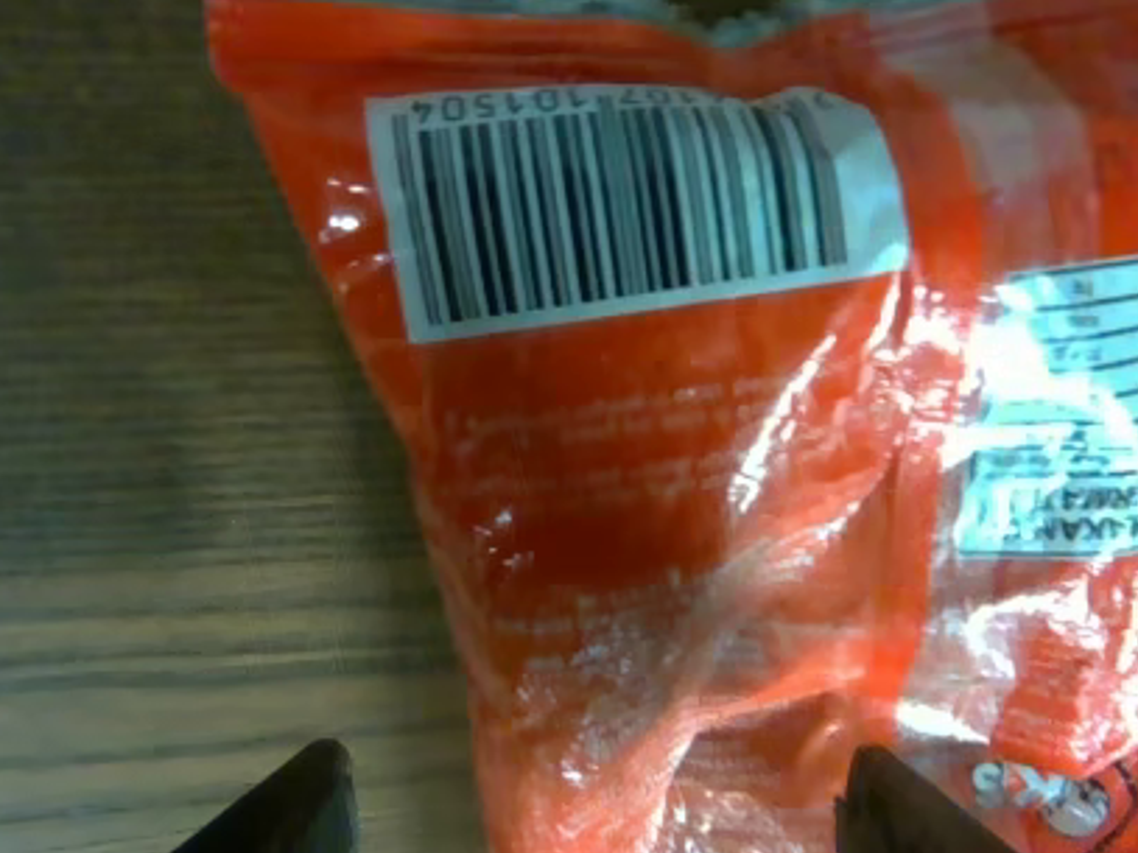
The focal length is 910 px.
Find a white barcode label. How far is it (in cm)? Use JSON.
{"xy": [591, 199], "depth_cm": 7.4}
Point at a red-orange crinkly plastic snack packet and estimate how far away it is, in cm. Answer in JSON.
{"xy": [784, 275], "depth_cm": 7.8}
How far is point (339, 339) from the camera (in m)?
0.111
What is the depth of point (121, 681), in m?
0.119
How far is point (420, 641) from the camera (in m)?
0.126
